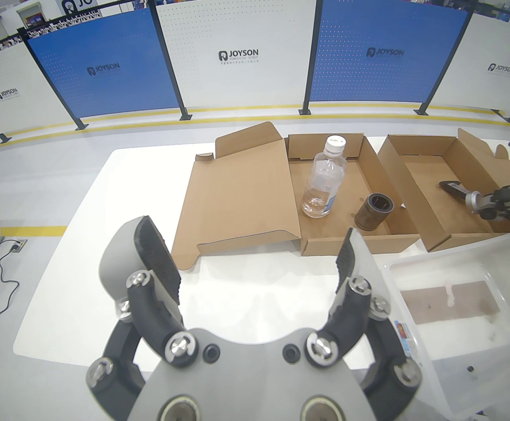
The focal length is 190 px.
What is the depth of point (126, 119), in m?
2.384
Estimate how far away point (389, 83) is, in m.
2.011
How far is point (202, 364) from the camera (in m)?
0.058
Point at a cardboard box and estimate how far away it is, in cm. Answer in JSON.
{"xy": [415, 162], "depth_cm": 52.5}
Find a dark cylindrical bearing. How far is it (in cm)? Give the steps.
Location: (377, 205)
Opposite edges: (363, 202), (382, 220)
Apparent size = √((382 - 363)² + (220 - 202)²) = 26 px
Real size ≈ 5.1 cm
Depth = focal length × real size / apparent size = 190 × 5.1 / 26 = 37.3 cm
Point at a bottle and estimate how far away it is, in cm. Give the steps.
Location: (328, 170)
Opposite edges: (310, 172), (341, 181)
Apparent size = √((341 - 310)² + (181 - 172)²) = 32 px
Real size ≈ 5.7 cm
Depth = focal length × real size / apparent size = 190 × 5.7 / 32 = 33.8 cm
